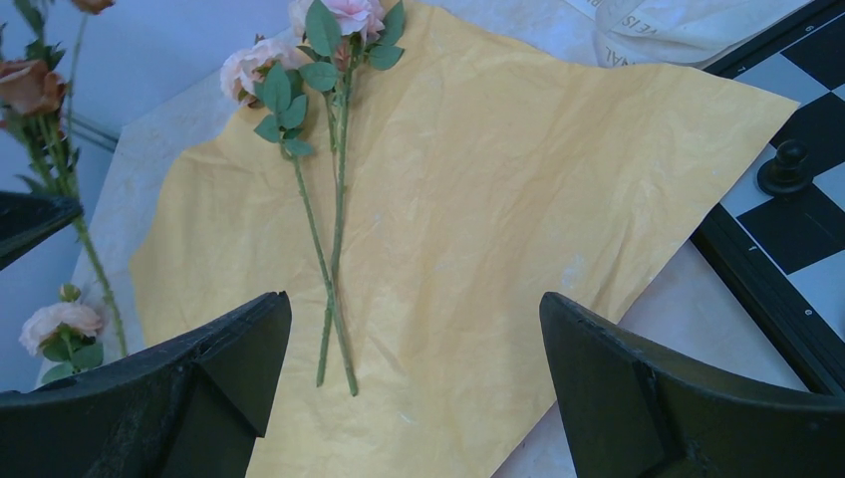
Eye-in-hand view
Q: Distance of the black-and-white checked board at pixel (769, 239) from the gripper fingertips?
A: ~18.2 cm
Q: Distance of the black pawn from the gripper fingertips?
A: ~19.2 cm
